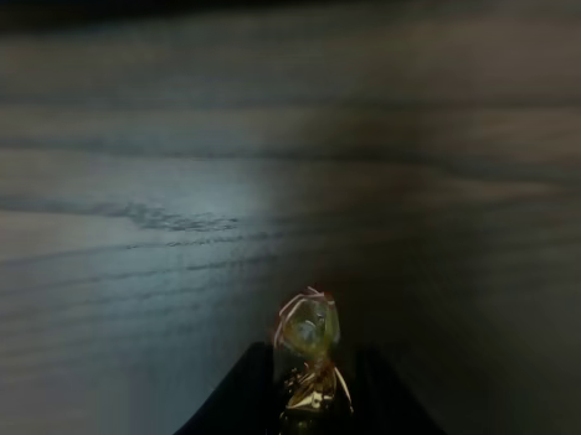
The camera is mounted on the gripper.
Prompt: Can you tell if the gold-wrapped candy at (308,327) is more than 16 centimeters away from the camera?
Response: No

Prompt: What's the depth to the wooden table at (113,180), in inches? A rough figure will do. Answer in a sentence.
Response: From the viewpoint of this photo, the wooden table at (113,180) is 5 inches away.

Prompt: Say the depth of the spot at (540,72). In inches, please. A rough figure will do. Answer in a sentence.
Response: From the viewpoint of this photo, the spot at (540,72) is 4 inches away.

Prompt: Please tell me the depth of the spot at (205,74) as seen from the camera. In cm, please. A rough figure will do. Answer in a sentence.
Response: In camera coordinates, the spot at (205,74) has a depth of 11 centimeters.

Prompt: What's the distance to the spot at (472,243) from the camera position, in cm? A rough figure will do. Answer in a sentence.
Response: From the viewpoint of this photo, the spot at (472,243) is 11 centimeters away.

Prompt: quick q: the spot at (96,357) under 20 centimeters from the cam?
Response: Yes

